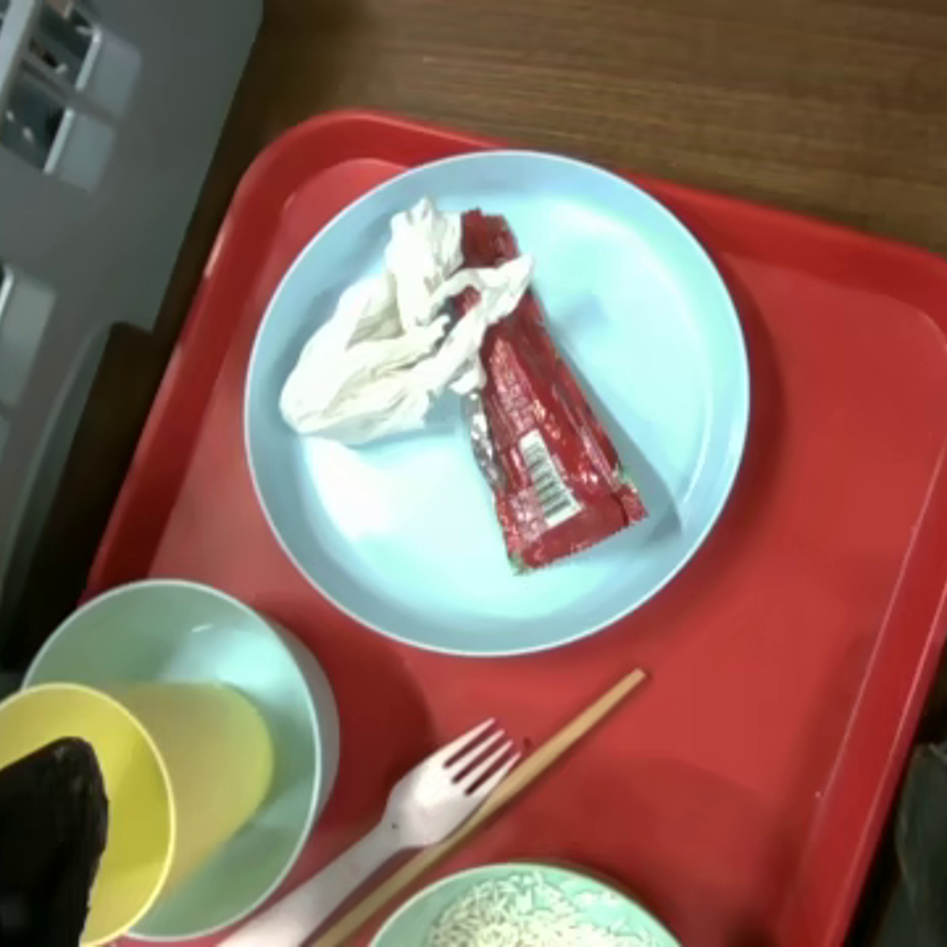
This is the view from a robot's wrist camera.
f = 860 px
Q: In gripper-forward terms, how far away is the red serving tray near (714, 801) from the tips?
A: around 0.147 meters
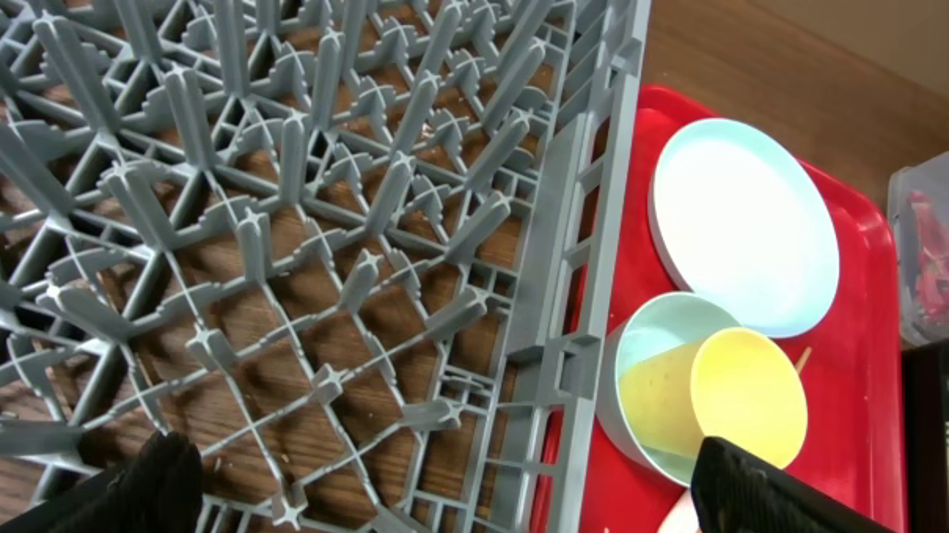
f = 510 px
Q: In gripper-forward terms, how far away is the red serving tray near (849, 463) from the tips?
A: around 0.220 meters
